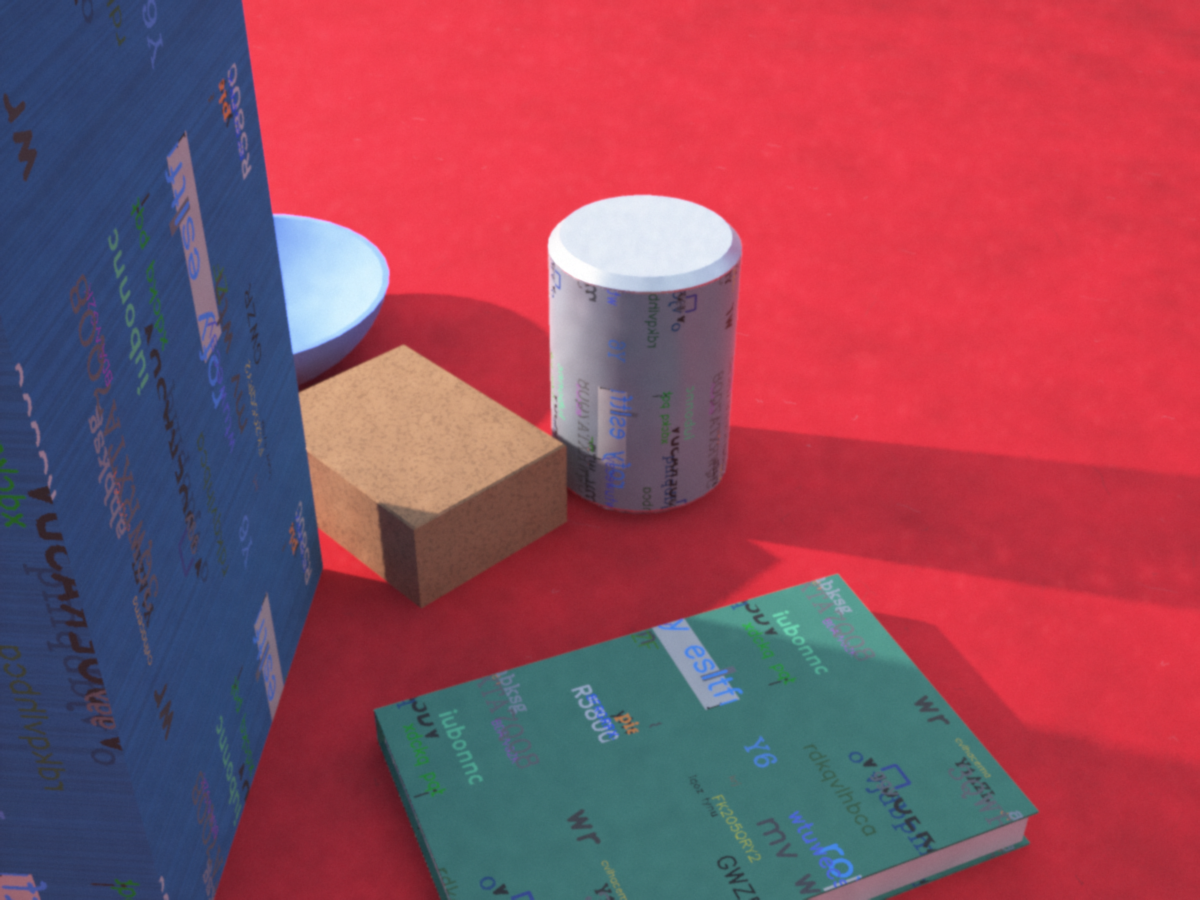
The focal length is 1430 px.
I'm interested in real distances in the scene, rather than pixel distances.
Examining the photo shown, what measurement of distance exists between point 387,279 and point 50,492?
14.28 inches

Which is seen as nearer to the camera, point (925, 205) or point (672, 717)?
point (672, 717)

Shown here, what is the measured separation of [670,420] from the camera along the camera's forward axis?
1.812 feet

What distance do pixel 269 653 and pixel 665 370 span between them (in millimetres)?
177

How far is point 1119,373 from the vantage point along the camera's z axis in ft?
2.197

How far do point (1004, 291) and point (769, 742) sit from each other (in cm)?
35.6

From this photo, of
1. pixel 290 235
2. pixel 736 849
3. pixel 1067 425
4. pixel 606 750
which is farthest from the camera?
pixel 290 235

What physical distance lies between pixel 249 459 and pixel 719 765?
0.582ft

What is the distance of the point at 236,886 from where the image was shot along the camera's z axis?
0.435 meters

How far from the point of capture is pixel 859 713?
473 millimetres

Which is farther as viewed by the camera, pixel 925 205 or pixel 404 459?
pixel 925 205

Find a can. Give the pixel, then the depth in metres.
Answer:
(643,350), 0.532 metres

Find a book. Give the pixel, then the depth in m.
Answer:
[703,766], 0.454 m

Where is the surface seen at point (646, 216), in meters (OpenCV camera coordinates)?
(0.018, -0.091, 0.556)

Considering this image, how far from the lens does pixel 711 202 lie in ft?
2.662

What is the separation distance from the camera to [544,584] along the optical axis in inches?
21.56

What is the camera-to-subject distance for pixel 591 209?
1.841 feet

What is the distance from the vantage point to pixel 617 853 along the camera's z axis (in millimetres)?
426

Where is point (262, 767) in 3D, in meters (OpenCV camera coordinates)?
(-0.112, 0.105, 0.473)
